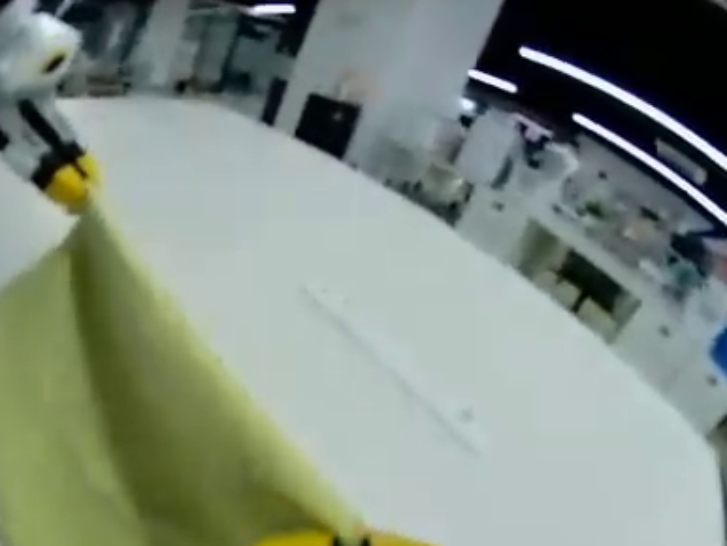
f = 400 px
1. what depth is pixel x=526, y=432 at
[mm] Tell me briefly.
Estimated at 400 mm.
2. what depth is pixel x=138, y=435 at
[mm] Tell me briefly.
Estimated at 164 mm.
3. what depth is the table at x=552, y=462 at
[mm] Tell me briefly.
Estimated at 370 mm.
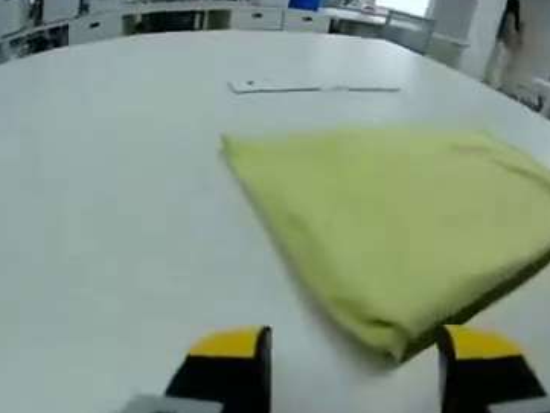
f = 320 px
4. what depth is the yellow-green garment at x=406, y=220 at
[mm] Tell me briefly.
Estimated at 217 mm.
5. what depth is pixel x=439, y=19 at
[mm] Tell me briefly.
Estimated at 3541 mm.
6. what depth is pixel x=288, y=0 at
[mm] Tell me briefly.
Estimated at 2240 mm.
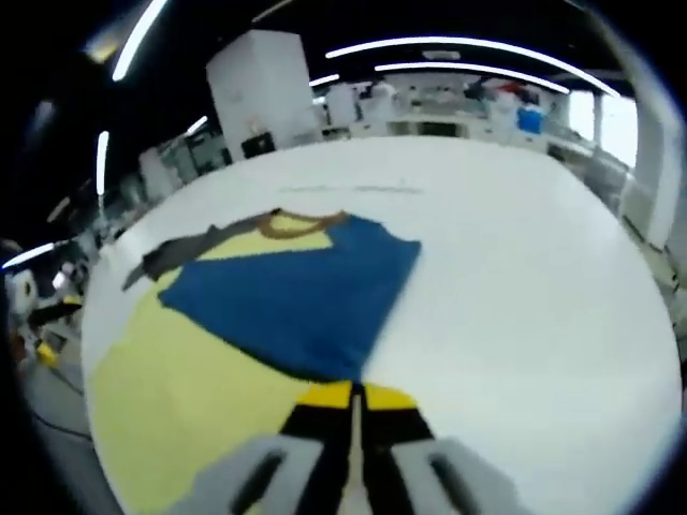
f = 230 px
7. what depth is pixel x=195, y=155 at
[mm] Tell me briefly.
Estimated at 4055 mm.
8. what depth is the folded blue sleeve at x=294, y=294 at
[mm] Tell me briefly.
Estimated at 188 mm.
9. what depth is pixel x=357, y=266 at
[mm] Tell me briefly.
Estimated at 202 mm.
